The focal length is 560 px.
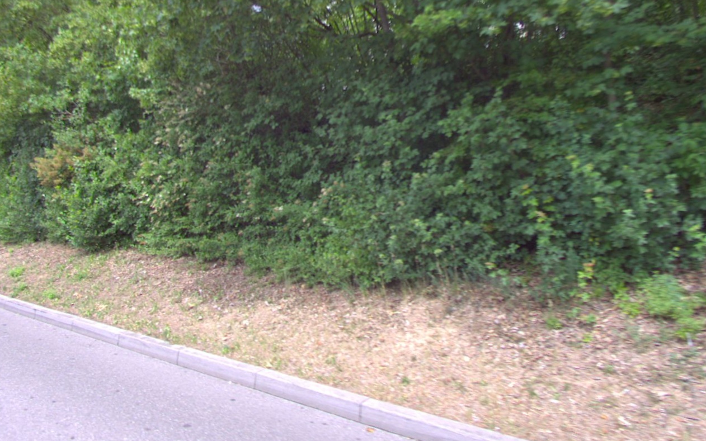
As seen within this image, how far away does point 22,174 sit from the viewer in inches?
395

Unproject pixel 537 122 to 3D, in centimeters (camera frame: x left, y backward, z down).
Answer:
(-146, -461, -76)

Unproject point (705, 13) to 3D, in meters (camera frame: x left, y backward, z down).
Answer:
(-2.34, -3.97, -1.36)

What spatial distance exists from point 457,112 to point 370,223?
1305 mm

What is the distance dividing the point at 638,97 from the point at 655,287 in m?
1.36

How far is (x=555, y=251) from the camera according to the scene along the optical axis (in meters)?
5.07

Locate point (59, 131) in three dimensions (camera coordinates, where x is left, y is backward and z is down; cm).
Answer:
(503, -904, -148)

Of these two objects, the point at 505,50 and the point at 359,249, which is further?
the point at 359,249

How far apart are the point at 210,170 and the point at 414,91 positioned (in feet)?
10.2

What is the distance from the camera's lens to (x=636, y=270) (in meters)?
4.50

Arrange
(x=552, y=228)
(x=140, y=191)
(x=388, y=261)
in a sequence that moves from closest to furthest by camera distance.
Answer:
(x=552, y=228) < (x=388, y=261) < (x=140, y=191)

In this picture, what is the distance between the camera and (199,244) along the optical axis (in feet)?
24.9

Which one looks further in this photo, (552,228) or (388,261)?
(388,261)

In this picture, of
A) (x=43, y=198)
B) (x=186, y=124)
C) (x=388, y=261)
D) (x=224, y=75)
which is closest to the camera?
(x=388, y=261)

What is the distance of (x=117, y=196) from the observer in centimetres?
803

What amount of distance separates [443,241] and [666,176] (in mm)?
1704

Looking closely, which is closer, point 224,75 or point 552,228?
point 552,228

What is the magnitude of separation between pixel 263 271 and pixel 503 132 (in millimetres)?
3350

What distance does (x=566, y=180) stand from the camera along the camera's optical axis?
15.5 ft

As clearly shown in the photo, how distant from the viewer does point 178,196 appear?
7611mm

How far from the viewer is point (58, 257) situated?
351 inches

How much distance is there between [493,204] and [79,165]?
6698 millimetres

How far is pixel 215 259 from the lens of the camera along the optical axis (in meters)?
7.39
